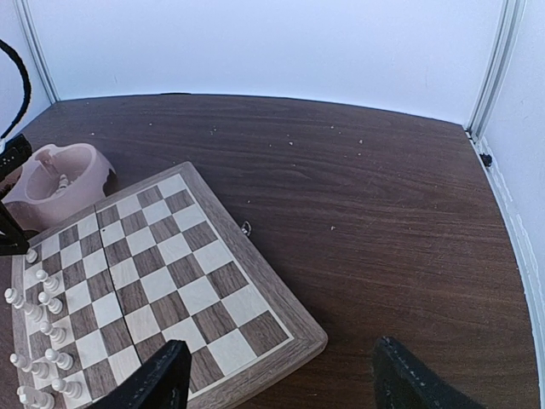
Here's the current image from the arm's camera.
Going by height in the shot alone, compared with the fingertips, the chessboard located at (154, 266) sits higher.
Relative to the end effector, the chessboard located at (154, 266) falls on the left.
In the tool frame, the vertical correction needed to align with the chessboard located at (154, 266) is 7.6 centimetres down.
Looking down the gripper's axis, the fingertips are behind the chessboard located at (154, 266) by 15.3 centimetres.
